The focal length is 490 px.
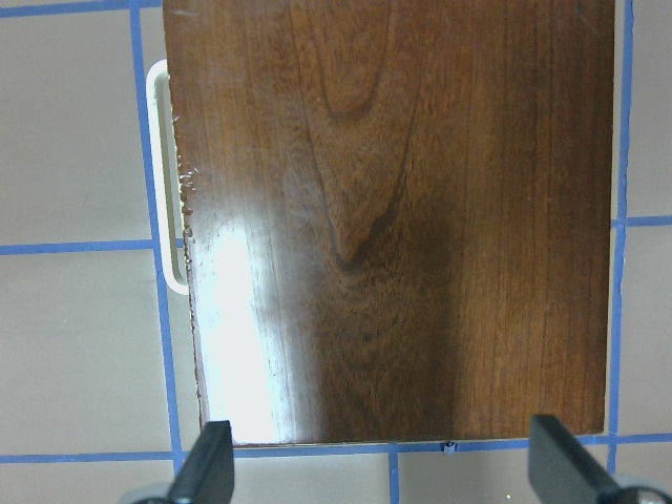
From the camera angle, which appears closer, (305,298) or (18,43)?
(305,298)

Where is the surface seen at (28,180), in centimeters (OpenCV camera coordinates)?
(-32.4, -7.7, 50.8)

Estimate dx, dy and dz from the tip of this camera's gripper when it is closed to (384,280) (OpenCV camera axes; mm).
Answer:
(16, -41, 139)

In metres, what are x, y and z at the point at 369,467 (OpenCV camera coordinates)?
(0.034, 0.237, 0.540)

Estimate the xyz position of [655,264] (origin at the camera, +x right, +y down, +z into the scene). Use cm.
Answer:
(33.2, 1.1, 50.8)

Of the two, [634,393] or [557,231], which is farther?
[634,393]

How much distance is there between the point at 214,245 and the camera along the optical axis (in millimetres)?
298

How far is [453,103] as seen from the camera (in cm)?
28.5

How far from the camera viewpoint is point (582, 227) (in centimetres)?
29.2

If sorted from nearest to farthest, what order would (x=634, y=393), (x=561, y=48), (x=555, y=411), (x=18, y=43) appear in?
(x=561, y=48) → (x=555, y=411) → (x=18, y=43) → (x=634, y=393)

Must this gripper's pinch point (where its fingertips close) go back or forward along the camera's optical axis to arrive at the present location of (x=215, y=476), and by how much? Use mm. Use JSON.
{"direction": "back", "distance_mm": 33}

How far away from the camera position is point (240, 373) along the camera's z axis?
0.309 m

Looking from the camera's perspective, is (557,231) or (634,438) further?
(634,438)

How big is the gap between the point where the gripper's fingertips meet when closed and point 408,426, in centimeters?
16.5

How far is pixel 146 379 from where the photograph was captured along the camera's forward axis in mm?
533

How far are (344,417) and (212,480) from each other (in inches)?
7.80

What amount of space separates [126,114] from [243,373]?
0.327 metres

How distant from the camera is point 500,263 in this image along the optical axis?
296mm

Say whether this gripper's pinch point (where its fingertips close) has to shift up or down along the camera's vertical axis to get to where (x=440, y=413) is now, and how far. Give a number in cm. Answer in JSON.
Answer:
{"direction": "down", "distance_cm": 4.4}

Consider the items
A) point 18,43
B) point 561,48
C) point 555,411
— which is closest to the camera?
point 561,48

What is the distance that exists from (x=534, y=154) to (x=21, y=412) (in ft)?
1.915

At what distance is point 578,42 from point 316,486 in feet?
1.616

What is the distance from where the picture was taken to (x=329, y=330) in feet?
0.998

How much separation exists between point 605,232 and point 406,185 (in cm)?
12.3

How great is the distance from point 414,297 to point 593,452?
384mm

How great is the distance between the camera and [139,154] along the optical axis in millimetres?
500

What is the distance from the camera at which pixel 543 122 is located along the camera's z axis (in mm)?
285
